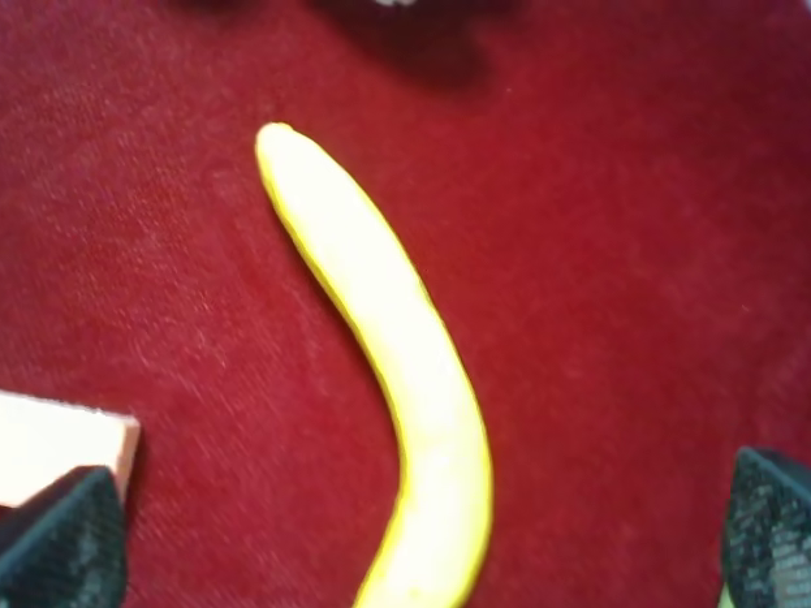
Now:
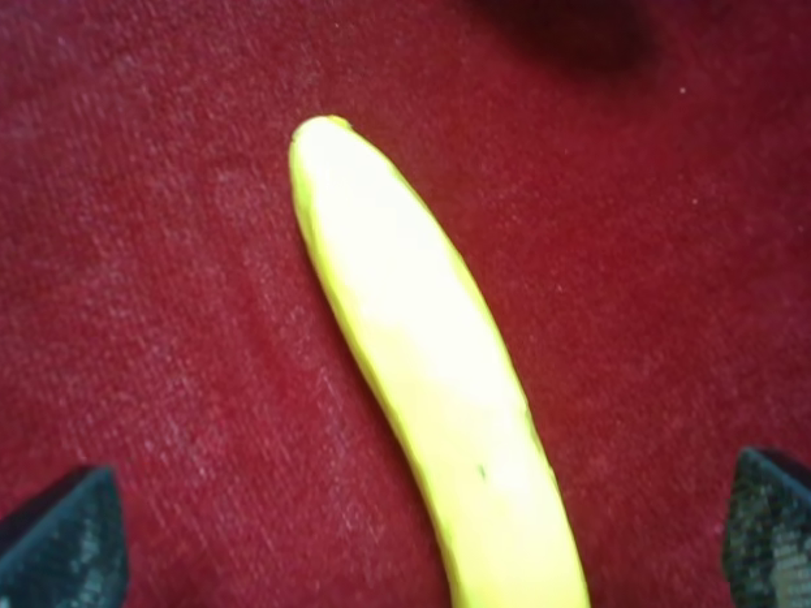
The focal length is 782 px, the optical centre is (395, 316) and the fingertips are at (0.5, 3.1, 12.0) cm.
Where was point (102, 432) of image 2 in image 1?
[156, 344]
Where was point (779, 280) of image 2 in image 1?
[593, 204]
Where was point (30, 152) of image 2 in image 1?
[94, 172]
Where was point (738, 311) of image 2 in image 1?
[568, 227]
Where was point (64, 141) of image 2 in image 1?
[115, 163]
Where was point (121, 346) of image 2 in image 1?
[163, 288]
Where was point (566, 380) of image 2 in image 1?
[458, 283]
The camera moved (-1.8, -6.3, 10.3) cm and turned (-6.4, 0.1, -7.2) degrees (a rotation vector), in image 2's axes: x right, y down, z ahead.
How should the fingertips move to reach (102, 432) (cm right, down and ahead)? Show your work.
Match in image 1: (156, 344)
Lens distortion: small
Without the rotation = (156, 344) rotated by (6.4, -0.1, 7.2) degrees = (157, 226)
Disparity in y = 226 - 432 = -206 px
Pixels from centre = 226 - 316 = -90 px
Depth = (focal length * move down - pixels from centre * move ahead) / disparity = (782 * (-6.3) - (-90) * 10.3) / (-206) = (-4926.6 - (-927)) / (-206) = -3999.6 / (-206) = 19.4 cm
Right of the camera = (x - centre x) * depth / focal length = (102 - 395) * 19.4 / 782 = -7.3 cm
Down from the camera = (y - centre y) * depth / focal length = (432 - 316) * 19.4 / 782 = 2.9 cm
From the fingertips = (right, down, depth) - fingertips = (-7.3, 2.9, 19.4) - (0.5, 3.1, 12.0) = (-7.8, -0.2, 7.4) cm
Between the fingers? no
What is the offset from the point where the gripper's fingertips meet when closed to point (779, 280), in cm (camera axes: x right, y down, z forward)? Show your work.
Match in image 1: (593, 204)
Lens distortion: small
Without the rotation = (593, 204) rotated by (6.4, -0.1, 7.2) degrees = (614, 140)
Disparity in x = 614 - 779 = -165 px
Pixels from centre = 614 - 395 = 219 px
Depth = (focal length * move right - pixels from centre * move ahead) / disparity = (782 * (-1.8) - 219 * 10.3) / (-165) = (-1407.6 - 2255.7) / (-165) = -3663.3 / (-165) = 22.2 cm
Right of the camera = (x - centre x) * depth / focal length = (779 - 395) * 22.2 / 782 = 10.9 cm
Down from the camera = (y - centre y) * depth / focal length = (280 - 316) * 22.2 / 782 = -1.0 cm
From the fingertips = (right, down, depth) - fingertips = (10.9, -1.0, 22.2) - (0.5, 3.1, 12.0) = (10.4, -4.1, 10.2) cm
Between the fingers? no
